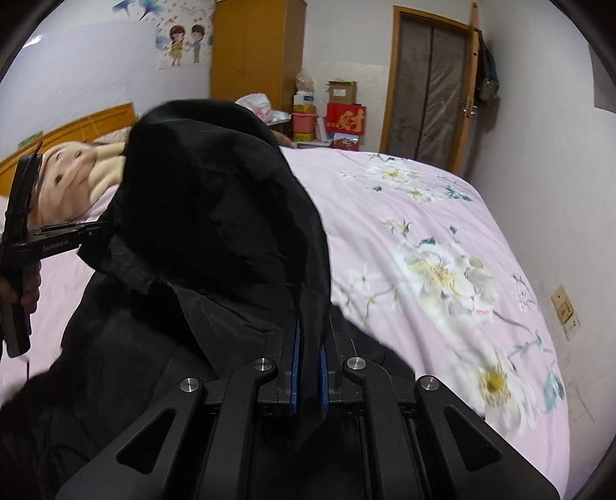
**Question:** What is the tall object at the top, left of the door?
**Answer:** A wooden wardrobe

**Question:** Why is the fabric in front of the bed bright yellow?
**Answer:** It isn't yellow; it's black.

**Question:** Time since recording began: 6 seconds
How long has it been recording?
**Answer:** It has been recording for 6 seconds.

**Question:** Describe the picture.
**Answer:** A gripper's view of a bedroom shows black fabric held up in front of a bed with a floral cover, with a wardrobe, boxes and a door behind.

**Question:** Report the depth value at pixel (250, 62). Tell me briefly.
**Answer:** Around 1599 millimetres.

